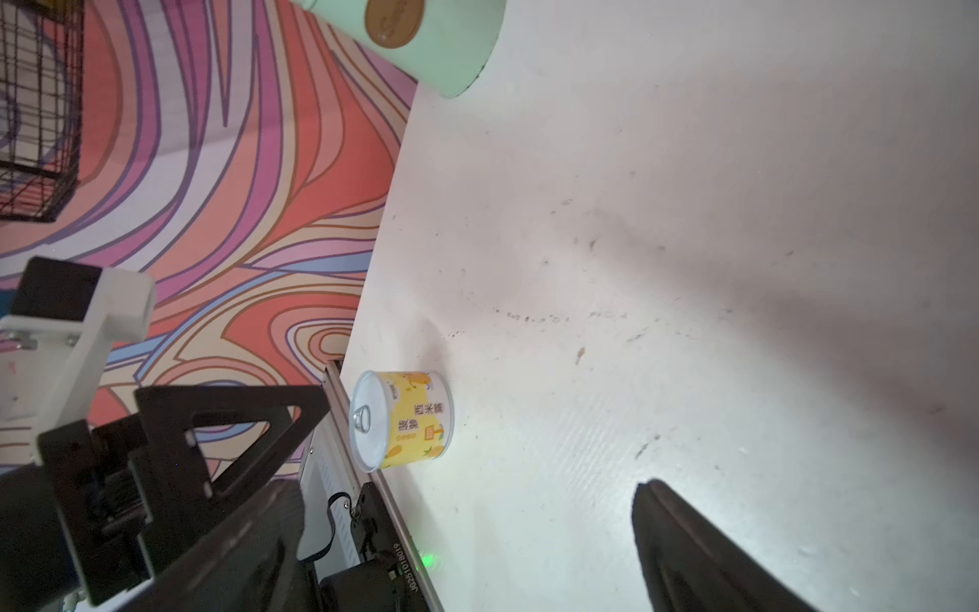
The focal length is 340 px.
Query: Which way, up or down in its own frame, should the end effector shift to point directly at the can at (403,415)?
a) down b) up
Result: a)
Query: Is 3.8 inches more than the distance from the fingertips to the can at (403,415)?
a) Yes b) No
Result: b)
